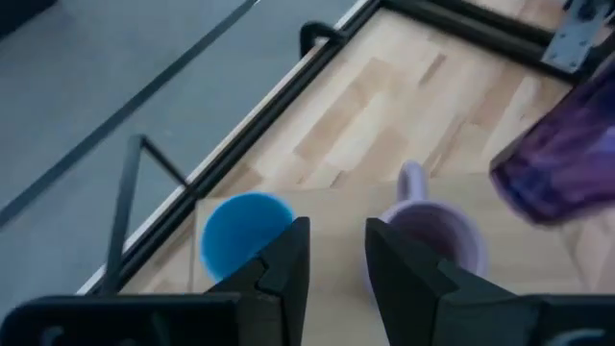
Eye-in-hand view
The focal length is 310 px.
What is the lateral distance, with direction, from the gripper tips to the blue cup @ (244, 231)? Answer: Something like 2.9 in left.
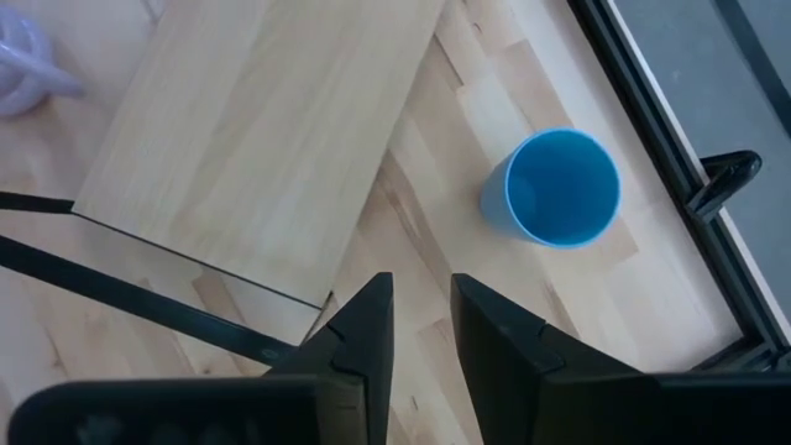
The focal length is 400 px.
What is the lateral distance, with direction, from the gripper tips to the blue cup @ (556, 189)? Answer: Something like 4.8 in right.
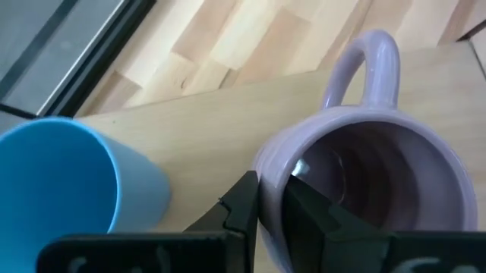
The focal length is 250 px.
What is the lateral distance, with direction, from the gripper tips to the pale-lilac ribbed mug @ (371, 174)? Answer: Something like 2.5 in right.
